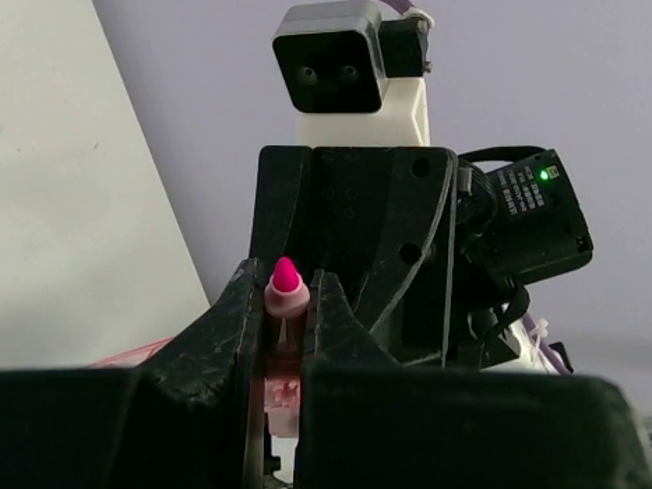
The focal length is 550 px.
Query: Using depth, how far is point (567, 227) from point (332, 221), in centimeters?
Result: 11.9 cm
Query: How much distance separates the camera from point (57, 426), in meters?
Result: Its depth is about 0.032 m.
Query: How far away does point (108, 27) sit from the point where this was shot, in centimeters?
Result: The depth is 80.3 cm.
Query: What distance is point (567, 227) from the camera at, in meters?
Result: It's about 0.264 m away.
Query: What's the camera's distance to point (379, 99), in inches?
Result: It's 9.1 in away.
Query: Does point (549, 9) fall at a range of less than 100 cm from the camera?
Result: yes
